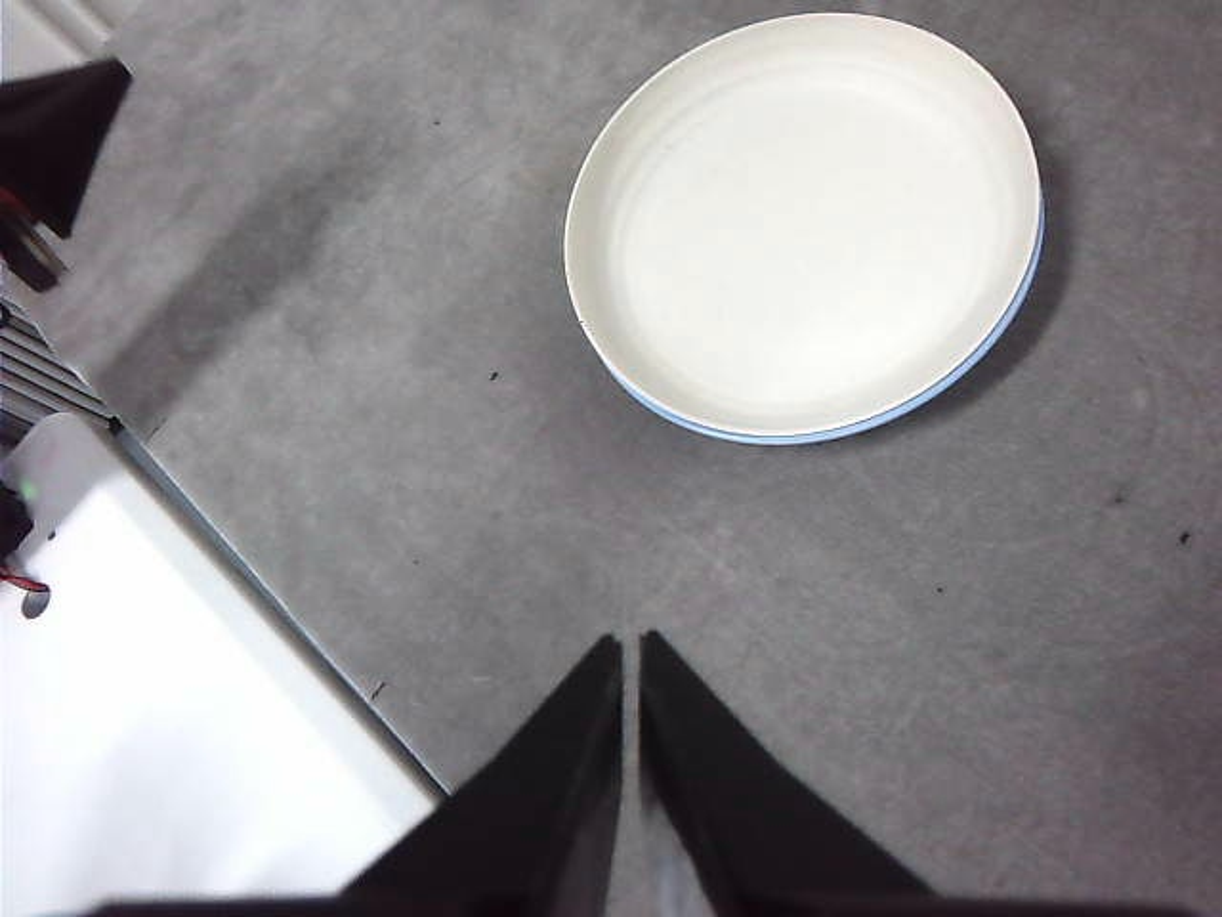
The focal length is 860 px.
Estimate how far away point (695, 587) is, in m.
0.357
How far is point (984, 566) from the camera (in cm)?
32.4
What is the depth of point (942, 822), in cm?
30.0
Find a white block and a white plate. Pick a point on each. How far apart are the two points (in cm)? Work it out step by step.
White block: pixel (132, 707), depth ≈ 42.0 cm
White plate: pixel (806, 220), depth ≈ 39.3 cm
Gap in the image plane ≈ 39.6 cm
Depth gap = 42.0 − 39.3 = 2.7 cm
Distance = √(gap in the image plane² + depth gap²) = √(39.6² + 2.7²) = 39.7 cm
